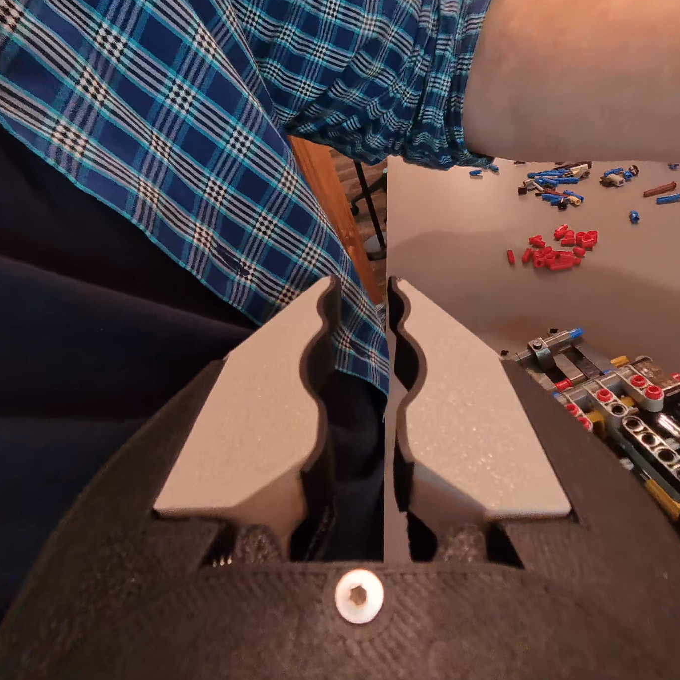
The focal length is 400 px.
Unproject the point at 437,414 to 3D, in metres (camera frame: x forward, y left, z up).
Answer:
(0.080, -0.020, -0.014)

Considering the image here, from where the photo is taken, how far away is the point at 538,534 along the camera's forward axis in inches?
2.37

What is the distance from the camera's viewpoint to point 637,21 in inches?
6.70

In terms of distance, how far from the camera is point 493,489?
0.217 feet

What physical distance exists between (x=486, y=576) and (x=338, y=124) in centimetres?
26.8

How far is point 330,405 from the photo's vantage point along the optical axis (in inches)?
8.91

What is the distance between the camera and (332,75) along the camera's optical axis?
0.222m

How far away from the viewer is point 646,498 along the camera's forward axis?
6.4 cm

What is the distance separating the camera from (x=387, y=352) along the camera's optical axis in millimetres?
268

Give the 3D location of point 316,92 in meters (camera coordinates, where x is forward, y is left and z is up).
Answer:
(0.228, 0.013, 0.146)

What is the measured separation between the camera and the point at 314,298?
0.117 m

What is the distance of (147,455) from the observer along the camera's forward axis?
7.5 centimetres

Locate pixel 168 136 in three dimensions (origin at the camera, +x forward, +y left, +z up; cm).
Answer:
(16.6, 7.0, 8.5)

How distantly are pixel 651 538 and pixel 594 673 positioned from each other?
0.025 metres

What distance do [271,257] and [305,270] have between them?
20mm

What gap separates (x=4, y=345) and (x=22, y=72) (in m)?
0.091
